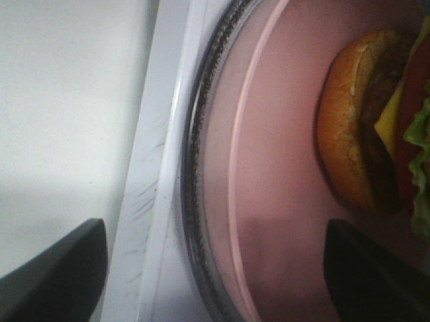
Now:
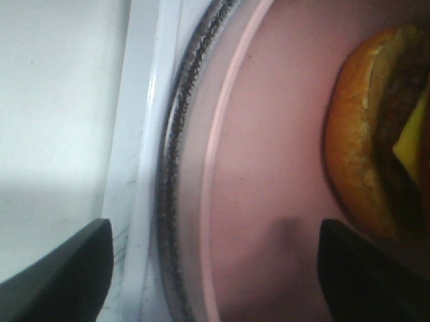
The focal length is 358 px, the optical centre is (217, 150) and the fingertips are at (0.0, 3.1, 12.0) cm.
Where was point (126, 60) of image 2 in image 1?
[152, 54]
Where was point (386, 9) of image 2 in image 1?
[371, 15]
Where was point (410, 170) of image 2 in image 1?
[387, 144]
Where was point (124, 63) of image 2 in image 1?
[150, 57]
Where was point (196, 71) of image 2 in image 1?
[219, 55]
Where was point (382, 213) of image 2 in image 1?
[362, 184]
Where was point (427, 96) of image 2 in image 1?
[403, 86]
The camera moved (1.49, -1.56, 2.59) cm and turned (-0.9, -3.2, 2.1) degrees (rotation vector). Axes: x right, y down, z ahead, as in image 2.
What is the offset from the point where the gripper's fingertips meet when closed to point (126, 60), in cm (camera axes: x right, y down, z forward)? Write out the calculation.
Match in image 1: (152, 54)
Lens distortion: small
With the camera's turn undone = (152, 54) rotated by (0.9, 3.2, -2.1) degrees = (169, 51)
Shift in x = 169 − 126 = 43 px
Pixels from centre = 169 − 217 = -48 px
Depth = (focal length × move right − pixels from centre × move ahead) ÷ shift = (358 × 1.49 − (-48) × 2.59) ÷ 43 = (533.42 − (-124.32)) ÷ 43 = 657.74 ÷ 43 = 15.3 cm
Right of the camera = (x − centre x) × depth ÷ focal length = (126 − 217) × 15.3 ÷ 358 = -3.9 cm
Down from the camera = (y − centre y) × depth ÷ focal length = (60 − 150) × 15.3 ÷ 358 = -3.8 cm
Offset = (right, down, depth) − fingertips = (-3.9, -3.8, 15.3) − (0.0, 3.1, 12.0) = (-3.9, -6.9, 3.3) cm
Between the fingers? no
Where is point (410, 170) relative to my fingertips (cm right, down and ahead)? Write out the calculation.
Match in image 1: (387, 144)
Lens distortion: small
With the camera's turn undone = (387, 144) rotated by (0.9, 3.2, -2.1) degrees = (412, 131)
Shift in y = 131 − 170 = -39 px
Pixels from centre = 131 − 150 = -19 px
Depth = (focal length × move down − pixels from centre × move ahead) ÷ shift = (358 × (-1.56) − (-19) × 2.59) ÷ (-39) = (-558.48 − (-49.21)) ÷ (-39) = -509.27 ÷ (-39) = 13.1 cm
Right of the camera = (x − centre x) × depth ÷ focal length = (410 − 217) × 13.1 ÷ 358 = 7.1 cm
Down from the camera = (y − centre y) × depth ÷ focal length = (170 − 150) × 13.1 ÷ 358 = 0.7 cm
Offset = (right, down, depth) − fingertips = (7.1, 0.7, 13.1) − (0.0, 3.1, 12.0) = (7.1, -2.4, 1.1) cm
Between the fingers? no
